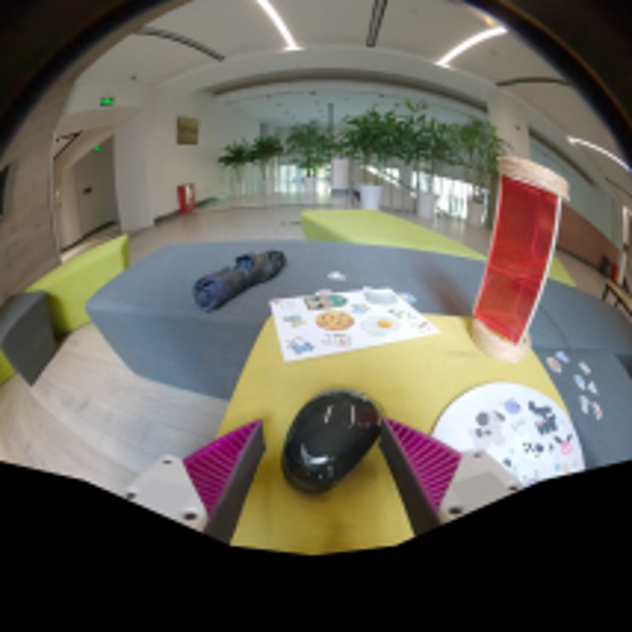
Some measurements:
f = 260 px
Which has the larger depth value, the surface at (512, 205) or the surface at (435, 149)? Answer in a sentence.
For the surface at (512, 205) versus the surface at (435, 149), the deeper object is the surface at (435, 149).
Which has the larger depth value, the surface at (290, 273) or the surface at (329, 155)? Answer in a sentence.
For the surface at (290, 273) versus the surface at (329, 155), the deeper object is the surface at (329, 155).
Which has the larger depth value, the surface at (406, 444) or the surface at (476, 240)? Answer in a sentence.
For the surface at (406, 444) versus the surface at (476, 240), the deeper object is the surface at (476, 240).
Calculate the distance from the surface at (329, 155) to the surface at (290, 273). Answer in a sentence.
The surface at (329, 155) and the surface at (290, 273) sit about 5.709m from each other.
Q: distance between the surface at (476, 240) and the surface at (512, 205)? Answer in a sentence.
The straight-line distance between the surface at (476, 240) and the surface at (512, 205) is 3.277m.
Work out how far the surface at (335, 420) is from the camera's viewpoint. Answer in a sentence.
Relative to the camera, the surface at (335, 420) sits at a depth of 0.157m.
